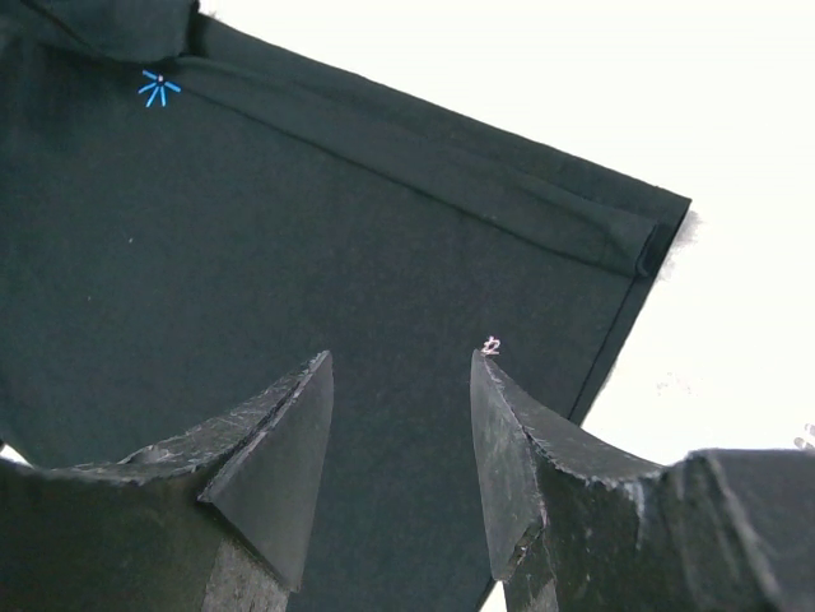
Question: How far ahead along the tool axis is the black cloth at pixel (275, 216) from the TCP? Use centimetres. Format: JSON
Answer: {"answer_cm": 22.7}

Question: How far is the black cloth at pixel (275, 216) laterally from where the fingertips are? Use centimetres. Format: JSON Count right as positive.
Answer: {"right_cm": -11.0}

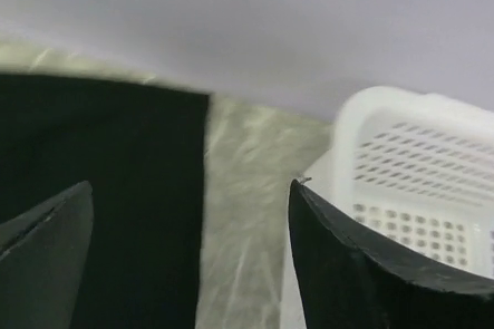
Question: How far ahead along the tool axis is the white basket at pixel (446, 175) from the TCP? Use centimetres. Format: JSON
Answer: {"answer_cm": 10.3}

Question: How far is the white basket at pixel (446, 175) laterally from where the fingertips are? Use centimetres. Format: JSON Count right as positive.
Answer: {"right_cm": 18.1}

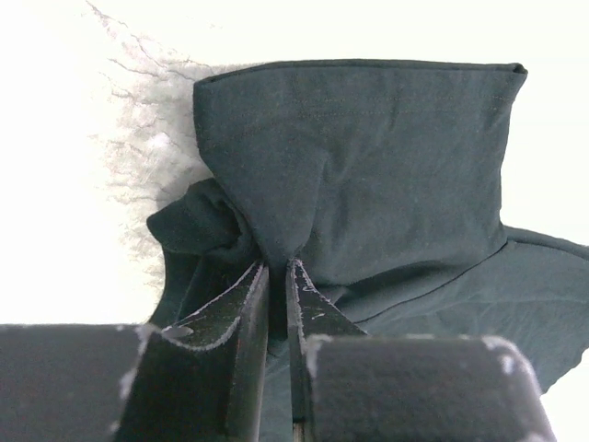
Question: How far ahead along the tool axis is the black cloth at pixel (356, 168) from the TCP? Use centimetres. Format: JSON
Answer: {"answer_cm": 5.9}

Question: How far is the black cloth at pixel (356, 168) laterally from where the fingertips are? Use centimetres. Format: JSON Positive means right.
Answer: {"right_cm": 3.8}

